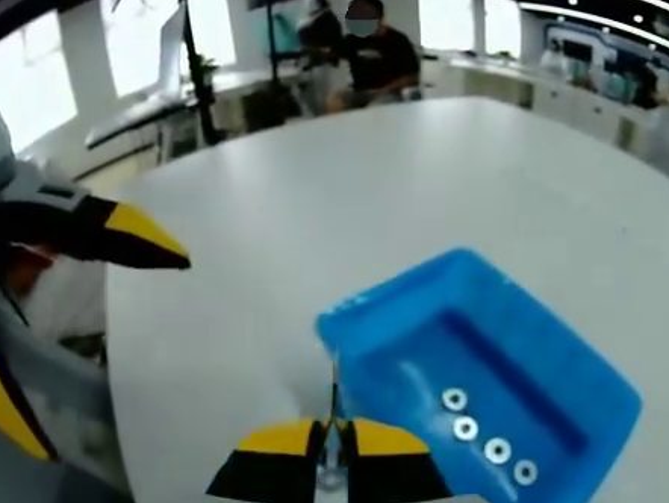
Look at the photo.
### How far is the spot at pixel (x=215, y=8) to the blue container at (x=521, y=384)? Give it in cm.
About 423.8 cm.

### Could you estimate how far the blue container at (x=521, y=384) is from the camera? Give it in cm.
About 17.4 cm.

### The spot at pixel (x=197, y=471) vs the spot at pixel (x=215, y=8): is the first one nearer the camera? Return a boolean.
True

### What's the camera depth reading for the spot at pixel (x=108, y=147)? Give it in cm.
About 308.6 cm.

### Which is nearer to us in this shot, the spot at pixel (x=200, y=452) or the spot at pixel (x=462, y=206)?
The spot at pixel (x=200, y=452).

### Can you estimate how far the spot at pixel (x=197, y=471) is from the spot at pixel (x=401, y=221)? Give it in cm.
About 30.2 cm.

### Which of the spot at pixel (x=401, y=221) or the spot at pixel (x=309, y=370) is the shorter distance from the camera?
The spot at pixel (x=309, y=370).

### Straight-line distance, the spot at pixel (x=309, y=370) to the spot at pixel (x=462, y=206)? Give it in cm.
About 27.0 cm.

